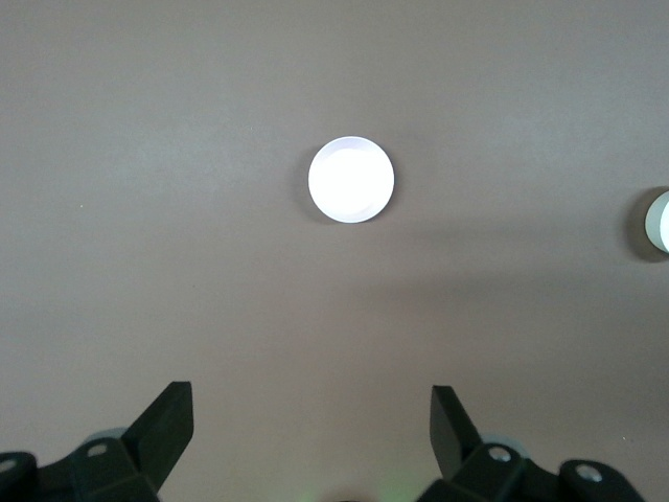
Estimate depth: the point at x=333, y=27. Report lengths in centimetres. Approx. 57.2 centimetres.
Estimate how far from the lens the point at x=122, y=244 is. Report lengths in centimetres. Approx. 61.7 centimetres.
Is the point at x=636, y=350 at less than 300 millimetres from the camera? Nope.
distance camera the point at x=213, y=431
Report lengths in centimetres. Approx. 66.7 centimetres.
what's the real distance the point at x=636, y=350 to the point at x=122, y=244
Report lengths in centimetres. Approx. 83.1 centimetres.
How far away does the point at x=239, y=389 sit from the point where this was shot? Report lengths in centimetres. Approx. 65.5 centimetres.
